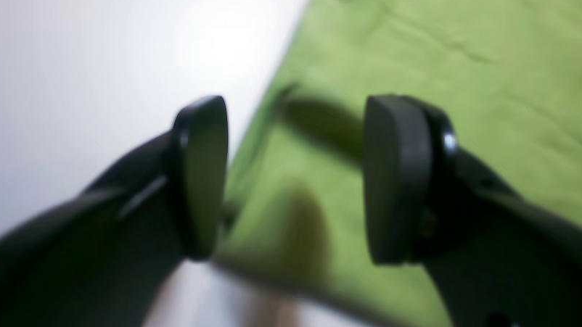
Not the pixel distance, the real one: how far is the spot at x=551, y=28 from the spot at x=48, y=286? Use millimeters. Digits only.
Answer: 302
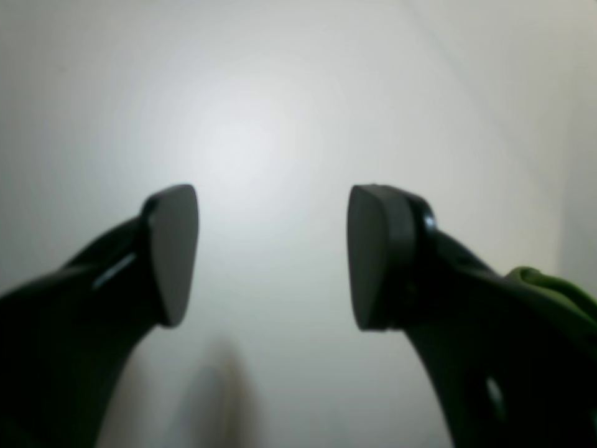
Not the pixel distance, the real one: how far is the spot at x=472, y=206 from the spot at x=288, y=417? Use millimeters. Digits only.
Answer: 225
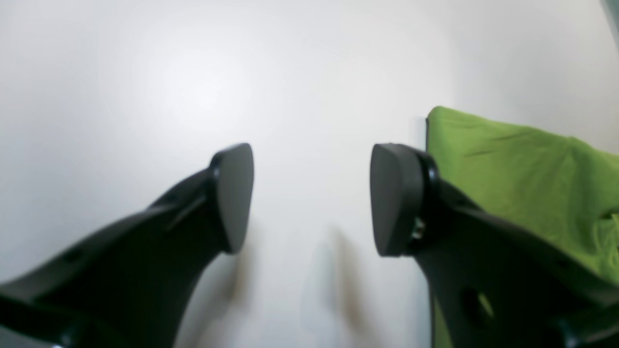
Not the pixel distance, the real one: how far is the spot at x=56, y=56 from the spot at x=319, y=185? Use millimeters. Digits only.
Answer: 177
